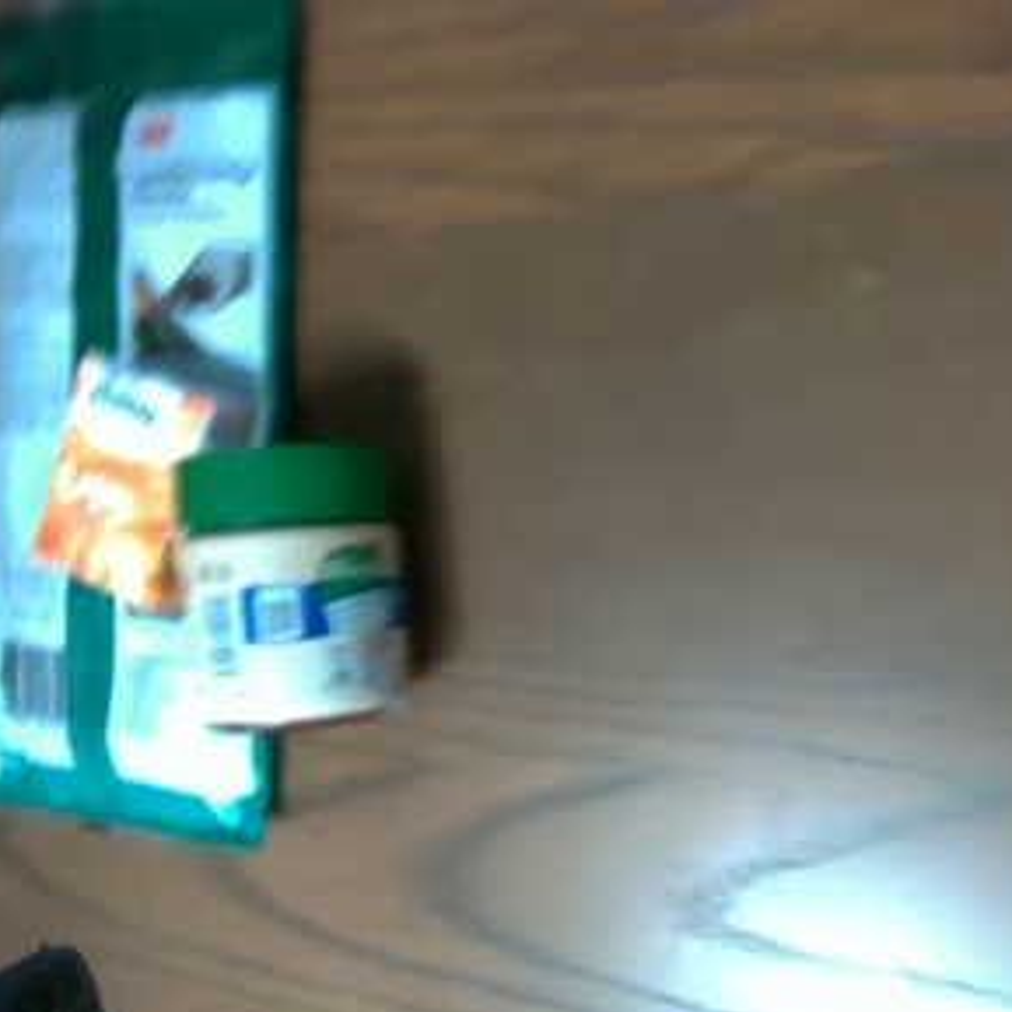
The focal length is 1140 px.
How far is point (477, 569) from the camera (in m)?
0.378
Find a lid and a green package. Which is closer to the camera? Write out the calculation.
Lid: at (309, 484), depth ≈ 33.5 cm
Green package: at (148, 92), depth ≈ 39.2 cm
Depths: 33.5 < 39.2
Closer: lid
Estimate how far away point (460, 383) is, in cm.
37.4
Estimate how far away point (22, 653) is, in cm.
42.8
